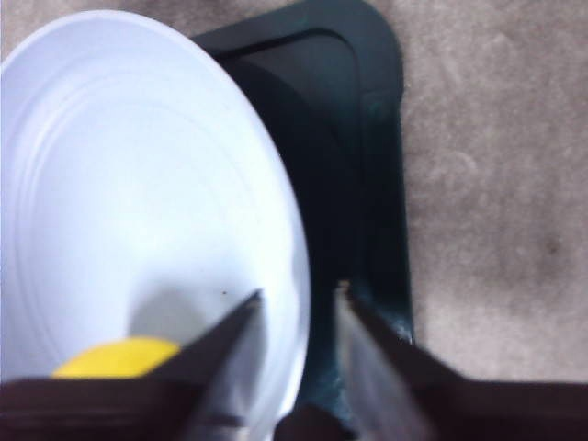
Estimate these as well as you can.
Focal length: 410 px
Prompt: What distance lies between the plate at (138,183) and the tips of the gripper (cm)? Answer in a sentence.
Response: The plate at (138,183) lies roughly 10.3 cm from the fingertips.

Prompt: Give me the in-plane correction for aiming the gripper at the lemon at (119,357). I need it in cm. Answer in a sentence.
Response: The sideways and vertical offset from the gripper's axis to the lemon at (119,357) is 6.7 cm to the left and 3.0 cm down.

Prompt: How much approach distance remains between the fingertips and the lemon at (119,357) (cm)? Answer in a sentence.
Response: Looking down the gripper's axis, the fingertips are behind the lemon at (119,357) by 1.9 cm.

